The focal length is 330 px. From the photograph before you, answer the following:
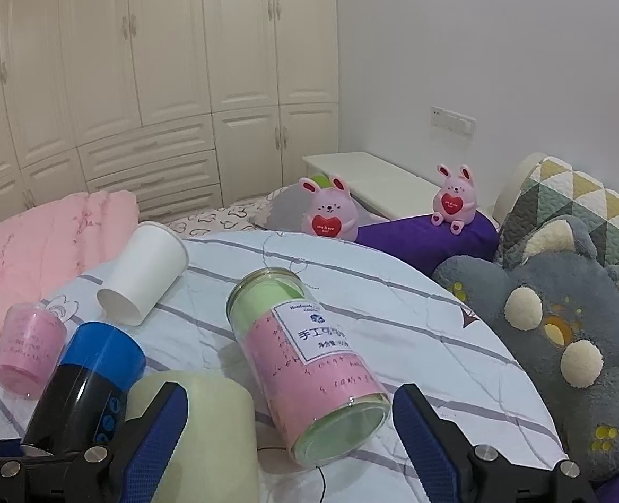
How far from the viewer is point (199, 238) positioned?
0.412 m

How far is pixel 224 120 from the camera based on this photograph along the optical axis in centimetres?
171.1

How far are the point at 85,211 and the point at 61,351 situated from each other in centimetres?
105.6

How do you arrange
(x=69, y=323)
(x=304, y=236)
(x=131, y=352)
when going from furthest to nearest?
(x=304, y=236) > (x=69, y=323) > (x=131, y=352)

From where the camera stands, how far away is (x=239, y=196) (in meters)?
1.969

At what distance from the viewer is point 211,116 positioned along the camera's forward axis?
1674 millimetres

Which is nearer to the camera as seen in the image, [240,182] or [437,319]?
[437,319]

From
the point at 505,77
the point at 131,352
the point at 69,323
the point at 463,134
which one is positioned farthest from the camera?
the point at 463,134

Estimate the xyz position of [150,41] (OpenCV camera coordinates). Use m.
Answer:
(-0.790, -1.153, 1.315)

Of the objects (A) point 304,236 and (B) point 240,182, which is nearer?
(A) point 304,236

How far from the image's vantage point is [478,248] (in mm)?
749

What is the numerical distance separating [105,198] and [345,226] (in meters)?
1.112

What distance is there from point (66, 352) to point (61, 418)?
5.8 cm

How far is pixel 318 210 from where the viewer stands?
24.62 inches

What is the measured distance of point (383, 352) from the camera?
251 mm

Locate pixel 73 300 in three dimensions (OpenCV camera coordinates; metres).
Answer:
(-0.270, 0.046, 0.303)

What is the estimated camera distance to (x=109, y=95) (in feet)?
4.473

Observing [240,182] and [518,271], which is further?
[240,182]

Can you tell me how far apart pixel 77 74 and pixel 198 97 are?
0.711 meters

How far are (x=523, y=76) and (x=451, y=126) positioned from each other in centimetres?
41.2

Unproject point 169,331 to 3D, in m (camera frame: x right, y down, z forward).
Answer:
(-0.126, 0.069, 0.268)

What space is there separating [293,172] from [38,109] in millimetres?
1603

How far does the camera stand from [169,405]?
0.300ft
